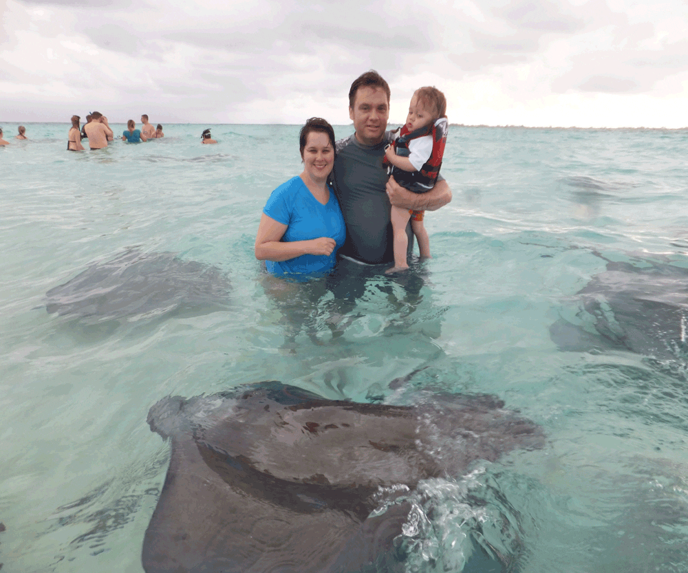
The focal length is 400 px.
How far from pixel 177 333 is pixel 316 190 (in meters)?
2.03

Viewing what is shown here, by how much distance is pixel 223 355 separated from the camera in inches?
142

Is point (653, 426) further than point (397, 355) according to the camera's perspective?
No

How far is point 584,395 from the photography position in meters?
3.03

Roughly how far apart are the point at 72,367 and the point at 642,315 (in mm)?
5581

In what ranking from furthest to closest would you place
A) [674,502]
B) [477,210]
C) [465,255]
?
1. [477,210]
2. [465,255]
3. [674,502]

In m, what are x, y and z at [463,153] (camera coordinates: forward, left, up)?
(26.58, -7.97, 8.86)

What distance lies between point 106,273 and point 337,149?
12.3 feet

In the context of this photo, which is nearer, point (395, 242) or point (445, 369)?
point (445, 369)

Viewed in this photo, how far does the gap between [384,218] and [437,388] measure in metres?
2.04

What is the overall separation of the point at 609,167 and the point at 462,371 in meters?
20.3

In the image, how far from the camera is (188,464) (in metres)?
2.04

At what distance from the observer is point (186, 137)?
40406mm

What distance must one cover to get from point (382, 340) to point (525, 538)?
2083 millimetres

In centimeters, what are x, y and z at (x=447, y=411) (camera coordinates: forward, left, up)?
(275, -72, -87)

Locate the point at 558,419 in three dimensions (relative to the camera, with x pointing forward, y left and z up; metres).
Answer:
(2.77, -1.49, -0.93)

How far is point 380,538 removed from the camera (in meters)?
1.83

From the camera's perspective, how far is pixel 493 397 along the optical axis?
3000mm

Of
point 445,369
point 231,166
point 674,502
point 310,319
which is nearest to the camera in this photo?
point 674,502

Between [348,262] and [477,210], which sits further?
[477,210]

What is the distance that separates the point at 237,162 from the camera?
19359 millimetres

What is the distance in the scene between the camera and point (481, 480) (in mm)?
2221

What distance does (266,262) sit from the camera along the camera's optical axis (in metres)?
4.73
